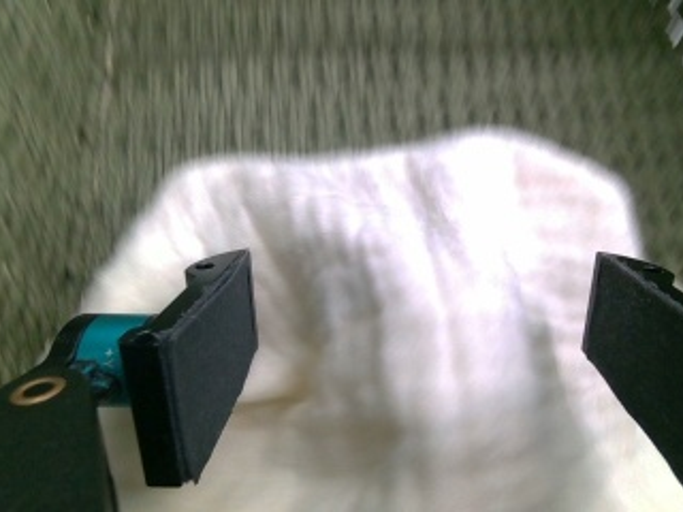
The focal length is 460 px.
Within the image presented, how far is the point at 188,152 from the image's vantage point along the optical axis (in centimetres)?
17.7

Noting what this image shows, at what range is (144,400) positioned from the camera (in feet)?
0.222

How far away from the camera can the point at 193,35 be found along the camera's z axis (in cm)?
19.7

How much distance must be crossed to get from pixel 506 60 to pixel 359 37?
0.064 metres

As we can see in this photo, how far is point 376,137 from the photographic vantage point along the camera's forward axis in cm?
18.0

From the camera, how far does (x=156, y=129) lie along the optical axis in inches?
7.09

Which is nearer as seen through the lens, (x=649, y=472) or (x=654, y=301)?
(x=654, y=301)

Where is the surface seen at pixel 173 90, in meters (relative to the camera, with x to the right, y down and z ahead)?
(-0.065, -0.065, 0.187)

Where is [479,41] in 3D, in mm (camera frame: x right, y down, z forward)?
(60, -94, 197)

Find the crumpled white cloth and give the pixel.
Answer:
(393,310)

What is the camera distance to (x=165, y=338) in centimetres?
6.7

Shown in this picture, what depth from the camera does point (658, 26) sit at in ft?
0.665

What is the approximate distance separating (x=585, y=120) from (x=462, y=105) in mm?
52

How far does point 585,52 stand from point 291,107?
132 mm

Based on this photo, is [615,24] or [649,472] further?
[615,24]

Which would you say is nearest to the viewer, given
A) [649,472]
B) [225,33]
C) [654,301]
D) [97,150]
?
[654,301]

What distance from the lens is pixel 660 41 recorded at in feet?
0.658

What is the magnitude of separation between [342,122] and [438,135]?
0.038m
